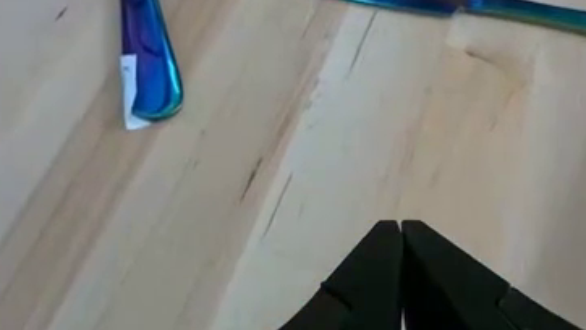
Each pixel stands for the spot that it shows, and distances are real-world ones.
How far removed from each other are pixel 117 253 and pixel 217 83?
0.071m

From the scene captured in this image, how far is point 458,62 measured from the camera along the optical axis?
227 millimetres

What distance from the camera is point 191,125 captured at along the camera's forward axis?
0.197m

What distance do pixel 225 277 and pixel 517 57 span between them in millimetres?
162

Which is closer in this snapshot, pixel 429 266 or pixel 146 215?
pixel 429 266

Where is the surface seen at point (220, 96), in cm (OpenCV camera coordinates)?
(-2.6, -2.6, 20.3)

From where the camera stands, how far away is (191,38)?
8.35 inches

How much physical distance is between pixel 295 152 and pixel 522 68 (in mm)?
116

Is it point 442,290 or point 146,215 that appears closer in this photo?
point 442,290

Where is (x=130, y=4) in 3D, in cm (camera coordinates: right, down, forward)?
(-6.2, -6.2, 21.1)

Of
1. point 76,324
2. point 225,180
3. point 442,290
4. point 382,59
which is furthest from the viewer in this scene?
point 382,59

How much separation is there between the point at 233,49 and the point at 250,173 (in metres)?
0.054

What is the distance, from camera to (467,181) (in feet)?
0.667

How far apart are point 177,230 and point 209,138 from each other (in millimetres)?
36

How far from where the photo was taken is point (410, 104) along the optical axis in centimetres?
21.4

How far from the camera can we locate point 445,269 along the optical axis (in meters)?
0.078

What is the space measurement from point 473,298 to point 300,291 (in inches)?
4.52

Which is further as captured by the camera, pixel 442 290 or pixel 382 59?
pixel 382 59

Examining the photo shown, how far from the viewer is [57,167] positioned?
18.4 cm

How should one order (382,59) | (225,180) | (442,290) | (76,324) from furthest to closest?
(382,59) → (225,180) → (76,324) → (442,290)

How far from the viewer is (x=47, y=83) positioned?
0.196 m

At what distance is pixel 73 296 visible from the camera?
169mm

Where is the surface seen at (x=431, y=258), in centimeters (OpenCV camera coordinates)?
(2.2, 1.5, 8.3)
